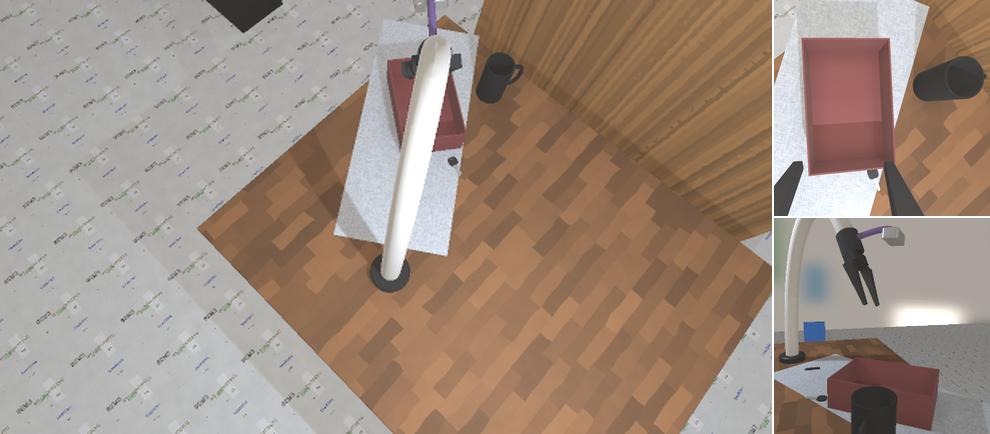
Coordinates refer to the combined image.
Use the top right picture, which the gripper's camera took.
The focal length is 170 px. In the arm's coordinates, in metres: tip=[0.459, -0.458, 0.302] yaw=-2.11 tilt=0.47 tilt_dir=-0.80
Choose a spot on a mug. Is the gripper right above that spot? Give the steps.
Mug: pixel (958, 78)
Where the gripper would land: (837, 129)
Error right in the image ≈ 0.234 m
Error up in the image ≈ 0.104 m
Image right, in the arm's axes = (cos(yaw), sin(yaw)) = (cos(-2.11), sin(-2.11)) = (-0.513, -0.858)
Image up, in the arm's axes = (-sin(yaw), cos(yaw)) = (0.858, -0.513)
Move = error right × image right + error up × image up = 0.234 × (-0.513, -0.858) + 0.104 × (0.858, -0.513) = (-0.031, -0.254) m
Target = tip + move = (0.459, -0.458) + (-0.031, -0.254) = (0.428, -0.712) m
Length of the move = √((-0.031)² + (-0.254)²) = 0.256 m
Lined up (within 0.02 m)? 0.256 ≥ 0.02, so no
